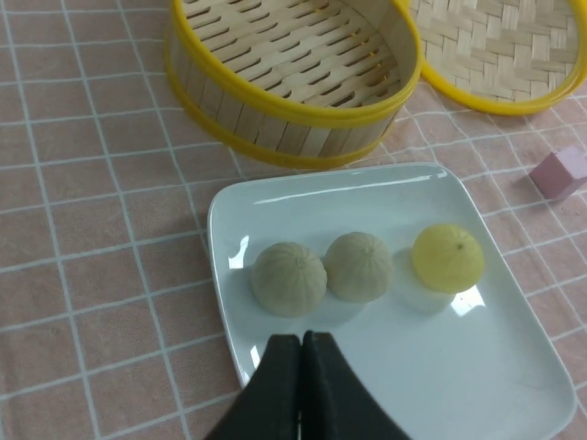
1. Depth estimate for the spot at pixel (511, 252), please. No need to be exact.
It's roughly 0.50 m from the lens.
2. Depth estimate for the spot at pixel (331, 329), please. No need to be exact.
It's roughly 0.39 m from the lens.
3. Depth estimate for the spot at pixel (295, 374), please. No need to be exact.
It's roughly 0.09 m from the lens.
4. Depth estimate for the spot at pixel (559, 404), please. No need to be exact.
It's roughly 0.42 m from the lens.
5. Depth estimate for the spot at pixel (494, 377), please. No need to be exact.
It's roughly 0.41 m from the lens.
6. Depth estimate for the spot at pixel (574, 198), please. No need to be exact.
It's roughly 0.57 m from the lens.
